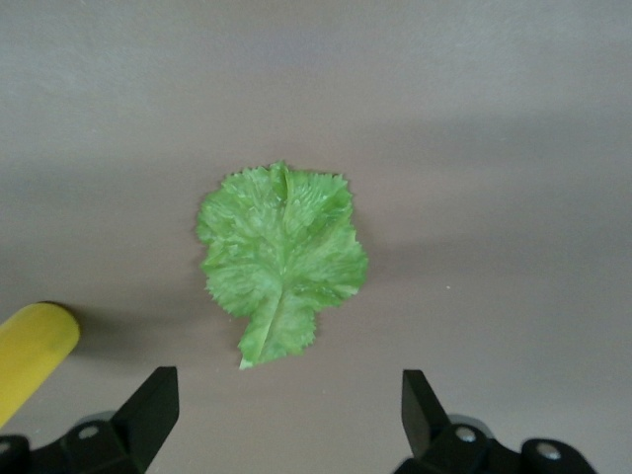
Calculate the distance from point (422, 247) to point (88, 295). [mm] -> 257 mm
How far does point (422, 247) lie from the point of view of this shot in mm? -> Depth: 292 mm.
I'd like the distance from the camera to point (398, 448). [mm] -> Roughly 367 mm.
Report the depth value at point (88, 295). [mm] -> The camera is 289 mm from point (88, 295).
Ranking point (595, 349) and point (136, 258) by distance from the camera, which comes out farther? -> Farther: point (595, 349)
does point (192, 243) exceed 500 mm in distance from the camera -> nope
